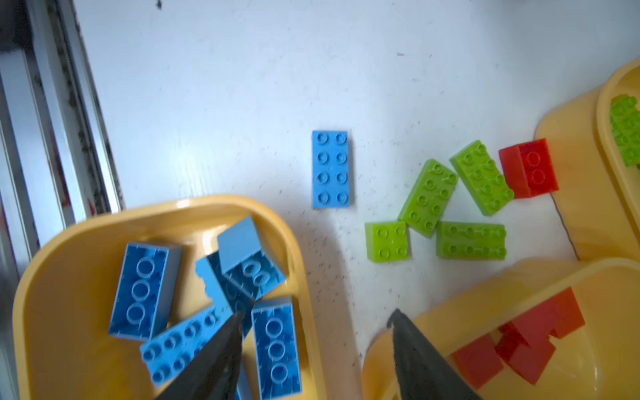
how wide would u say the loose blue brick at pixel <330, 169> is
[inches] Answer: 1.3 inches
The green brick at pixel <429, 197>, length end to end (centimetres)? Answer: 6.2 centimetres
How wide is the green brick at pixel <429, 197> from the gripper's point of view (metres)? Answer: 0.036 metres
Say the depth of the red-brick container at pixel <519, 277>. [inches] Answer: 7.6 inches
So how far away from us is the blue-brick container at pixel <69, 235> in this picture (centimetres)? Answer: 13.1 centimetres
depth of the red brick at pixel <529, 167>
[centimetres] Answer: 21.3 centimetres
